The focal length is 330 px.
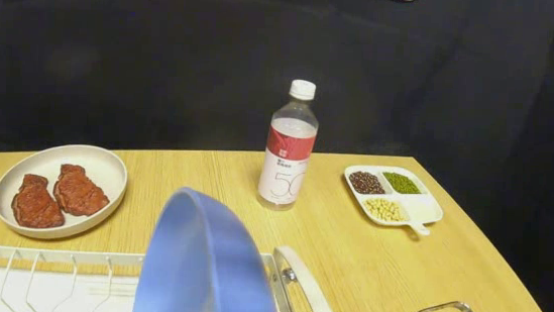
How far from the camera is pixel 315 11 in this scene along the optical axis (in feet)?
1.749

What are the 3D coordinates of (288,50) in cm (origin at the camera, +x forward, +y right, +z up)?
(56.6, 2.3, 21.6)

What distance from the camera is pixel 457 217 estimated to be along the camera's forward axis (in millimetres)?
511

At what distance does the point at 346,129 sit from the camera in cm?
68.6

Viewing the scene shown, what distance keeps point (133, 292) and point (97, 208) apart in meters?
0.144

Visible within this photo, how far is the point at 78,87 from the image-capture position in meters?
0.508

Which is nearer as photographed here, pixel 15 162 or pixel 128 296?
pixel 128 296

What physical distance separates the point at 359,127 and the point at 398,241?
331 millimetres

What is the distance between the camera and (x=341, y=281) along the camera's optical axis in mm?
349

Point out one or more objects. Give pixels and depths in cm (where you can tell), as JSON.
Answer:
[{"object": "plate", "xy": [206, 303]}, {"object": "table", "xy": [353, 263], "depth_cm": 38.0}]

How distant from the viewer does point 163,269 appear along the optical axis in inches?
8.24

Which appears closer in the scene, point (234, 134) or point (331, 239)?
point (331, 239)

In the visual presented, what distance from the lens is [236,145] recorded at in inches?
25.56

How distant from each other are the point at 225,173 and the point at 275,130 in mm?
157

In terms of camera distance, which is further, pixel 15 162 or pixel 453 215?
pixel 453 215

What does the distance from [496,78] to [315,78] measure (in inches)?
18.56

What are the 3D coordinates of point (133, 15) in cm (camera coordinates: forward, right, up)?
(46.7, -22.6, 27.6)

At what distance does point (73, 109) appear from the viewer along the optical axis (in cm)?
52.7
